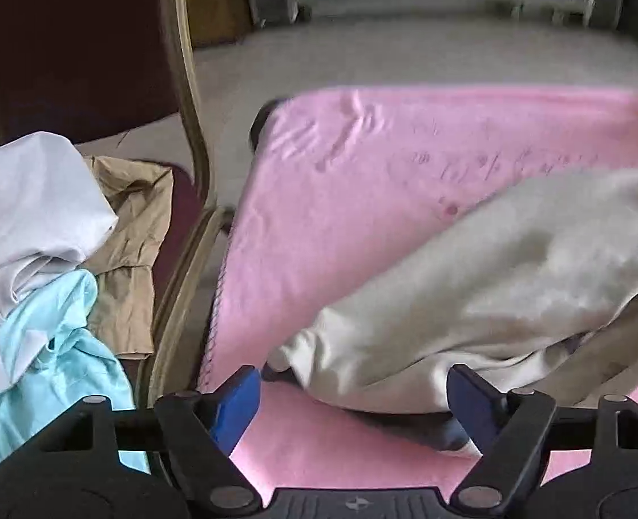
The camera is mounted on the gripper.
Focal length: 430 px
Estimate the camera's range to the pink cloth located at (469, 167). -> Roughly 17.3 inches.
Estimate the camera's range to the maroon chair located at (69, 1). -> Roughly 14.8 inches.
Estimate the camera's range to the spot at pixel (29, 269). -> Roughly 9.8 inches.
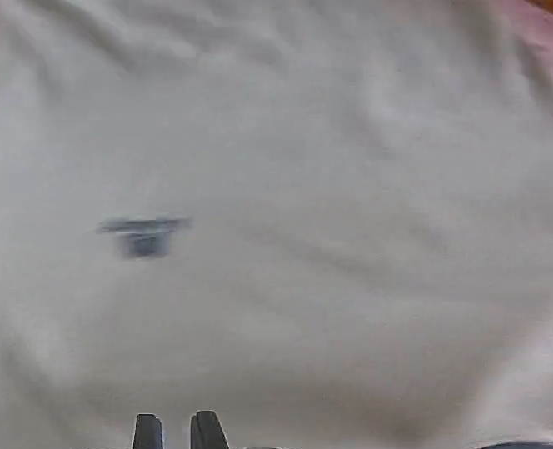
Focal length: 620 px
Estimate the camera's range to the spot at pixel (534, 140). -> Roughly 13.9 inches.
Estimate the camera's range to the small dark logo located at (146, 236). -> Roughly 10.1 inches.
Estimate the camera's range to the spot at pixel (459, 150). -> Roughly 13.0 inches.
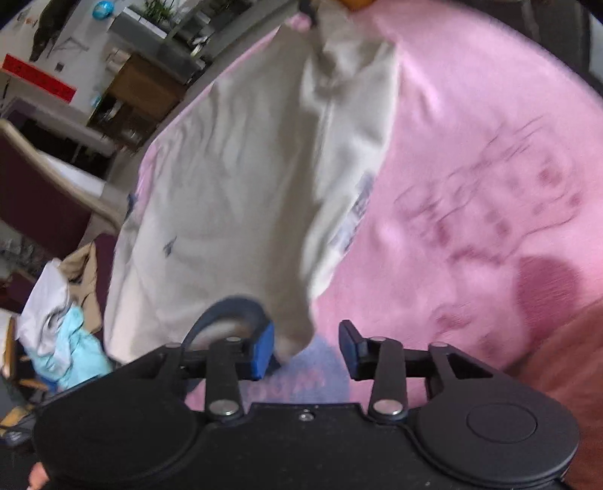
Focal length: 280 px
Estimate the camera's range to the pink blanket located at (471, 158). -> Roughly 6.7 inches.
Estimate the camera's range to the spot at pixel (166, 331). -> Roughly 12.3 inches.
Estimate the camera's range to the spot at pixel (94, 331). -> Roughly 15.5 inches.
